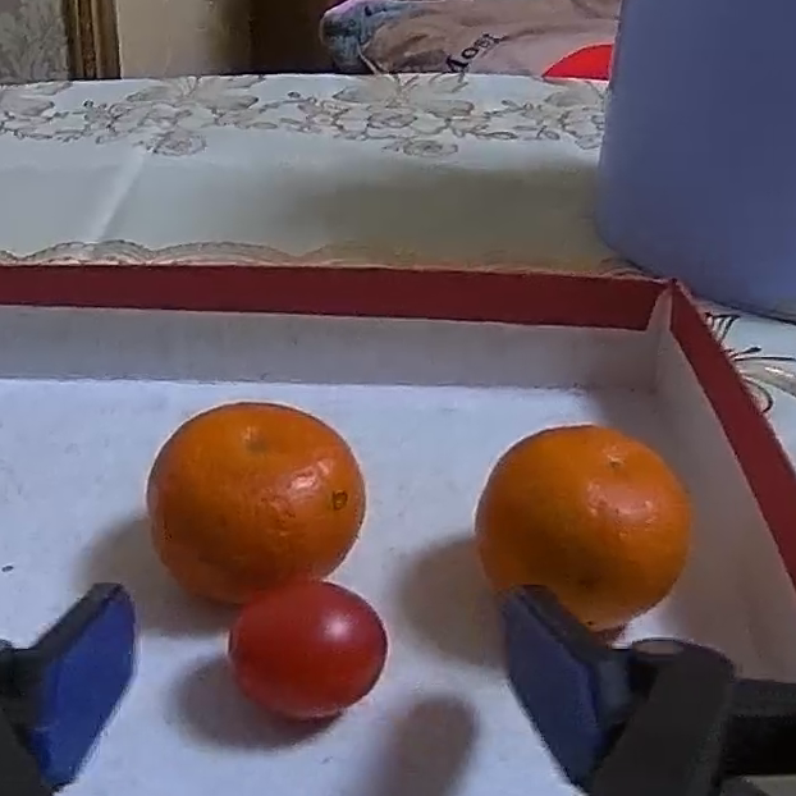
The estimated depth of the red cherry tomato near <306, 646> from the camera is sixteen centimetres.
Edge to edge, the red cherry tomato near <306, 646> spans three centimetres.
